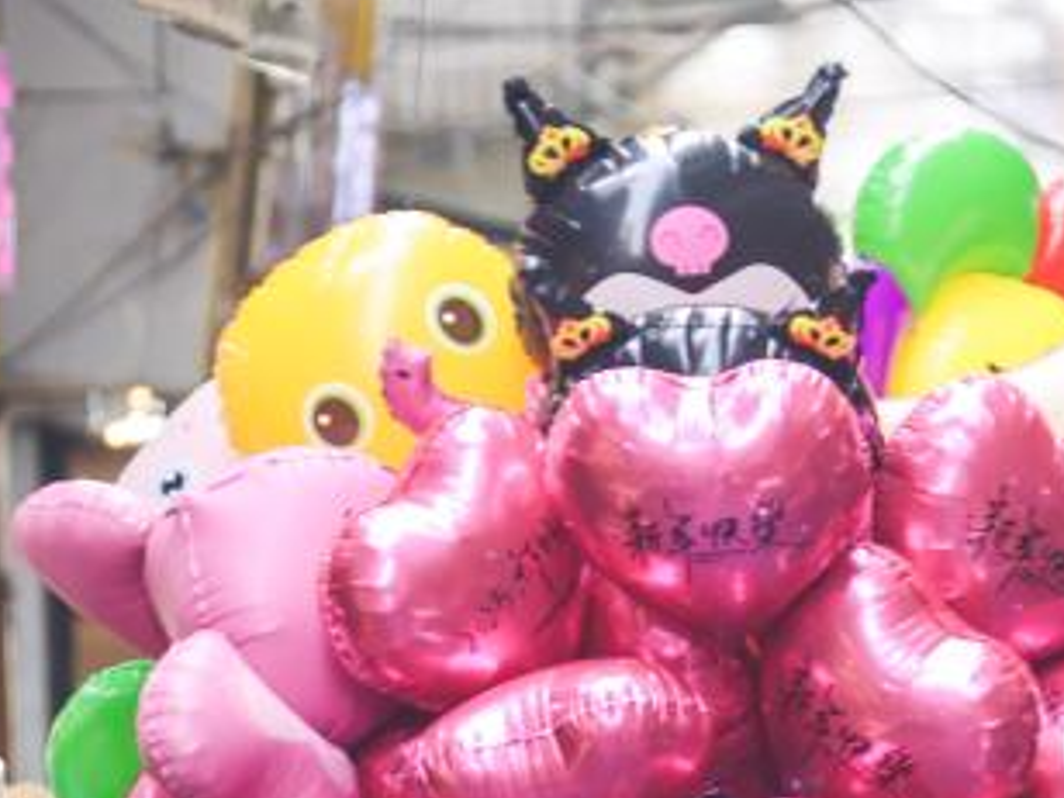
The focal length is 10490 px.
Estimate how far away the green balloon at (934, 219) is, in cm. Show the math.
Edge pixels: (851, 220), (1039, 219)
Real span ≈ 29.9 cm
Span in the image = √((1039 − 851)² + (220 − 219)²) = 188 px
Depth = focal length × real span ÷ span in the image = 10490 × 29.9 ÷ 188 = 1668.4 cm
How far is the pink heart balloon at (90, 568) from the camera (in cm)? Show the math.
Edge pixels: (111, 482), (111, 640)
Real span ≈ 24.3 cm
Span in the image = 640 − 482 = 158 px
Depth = focal length × real span ÷ span in the image = 10490 × 24.3 ÷ 158 = 1613.3 cm
